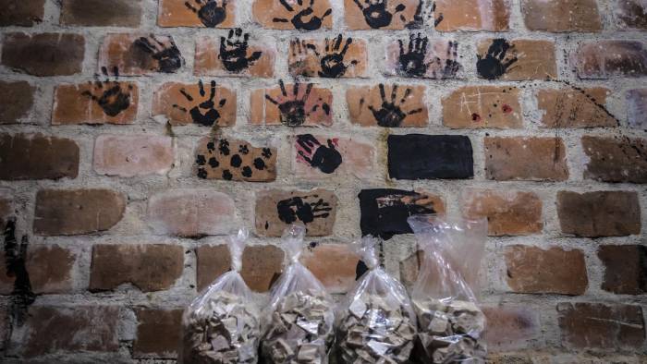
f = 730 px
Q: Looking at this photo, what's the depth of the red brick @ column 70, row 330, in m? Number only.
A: 1.659
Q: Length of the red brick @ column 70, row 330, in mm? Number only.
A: 225
